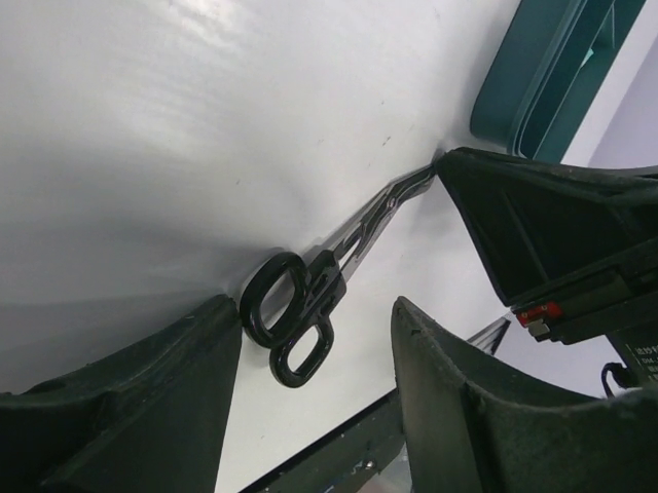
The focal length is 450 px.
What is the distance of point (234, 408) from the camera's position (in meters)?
0.19

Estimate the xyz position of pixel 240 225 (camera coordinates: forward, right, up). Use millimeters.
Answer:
(139, -28, 7)

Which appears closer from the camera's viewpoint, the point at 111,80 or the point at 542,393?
the point at 542,393

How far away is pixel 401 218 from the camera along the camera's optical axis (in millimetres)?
233

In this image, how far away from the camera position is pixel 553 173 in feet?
0.65

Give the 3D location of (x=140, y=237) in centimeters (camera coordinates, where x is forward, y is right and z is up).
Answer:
(11.2, -4.8, 0.2)

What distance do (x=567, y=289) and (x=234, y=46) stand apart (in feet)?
0.54

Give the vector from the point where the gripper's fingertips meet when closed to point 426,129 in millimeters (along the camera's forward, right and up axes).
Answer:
(61, 51, 73)

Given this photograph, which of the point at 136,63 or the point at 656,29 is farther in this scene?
the point at 656,29

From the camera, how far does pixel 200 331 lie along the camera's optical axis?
0.356 ft

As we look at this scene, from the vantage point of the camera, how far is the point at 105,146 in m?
0.10

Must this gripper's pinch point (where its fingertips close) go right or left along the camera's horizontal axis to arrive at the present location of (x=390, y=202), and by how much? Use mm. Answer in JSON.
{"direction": "right", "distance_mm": 34}

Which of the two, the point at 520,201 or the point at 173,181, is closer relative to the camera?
the point at 173,181

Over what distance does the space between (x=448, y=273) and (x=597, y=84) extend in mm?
180

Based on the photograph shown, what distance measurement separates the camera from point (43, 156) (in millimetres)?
86

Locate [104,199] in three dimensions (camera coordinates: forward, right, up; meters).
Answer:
(0.100, -0.051, 0.011)

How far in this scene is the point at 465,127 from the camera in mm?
246

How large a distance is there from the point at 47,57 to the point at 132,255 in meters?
0.05

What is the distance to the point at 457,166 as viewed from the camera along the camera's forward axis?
0.714 ft

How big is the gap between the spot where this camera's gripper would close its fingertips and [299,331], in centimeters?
3.5

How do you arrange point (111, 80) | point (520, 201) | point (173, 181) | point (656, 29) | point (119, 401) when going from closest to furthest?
point (119, 401), point (111, 80), point (173, 181), point (520, 201), point (656, 29)

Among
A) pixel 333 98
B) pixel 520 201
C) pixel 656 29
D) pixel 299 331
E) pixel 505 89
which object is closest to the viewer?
pixel 333 98

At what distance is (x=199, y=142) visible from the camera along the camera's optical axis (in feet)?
0.37

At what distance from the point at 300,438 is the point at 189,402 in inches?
7.44

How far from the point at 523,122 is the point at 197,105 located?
178mm

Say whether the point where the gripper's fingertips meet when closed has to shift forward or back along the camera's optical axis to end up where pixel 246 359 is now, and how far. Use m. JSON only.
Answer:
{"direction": "forward", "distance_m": 0.029}

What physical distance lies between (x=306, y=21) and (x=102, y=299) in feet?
0.30
